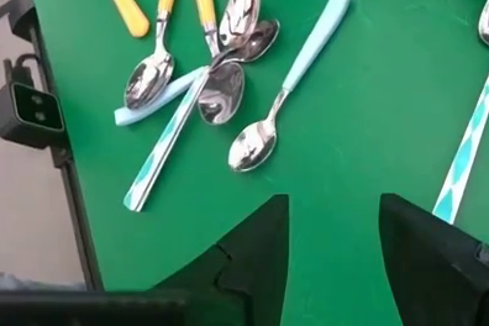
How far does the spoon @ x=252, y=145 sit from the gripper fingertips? ~182 mm
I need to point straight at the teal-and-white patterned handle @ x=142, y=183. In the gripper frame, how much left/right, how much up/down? Left: 127 mm / down: 83 mm
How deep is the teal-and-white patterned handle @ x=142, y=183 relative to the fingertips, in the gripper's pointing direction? ~180 mm
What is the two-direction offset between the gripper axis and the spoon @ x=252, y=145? Left: 40 mm / down: 48 mm
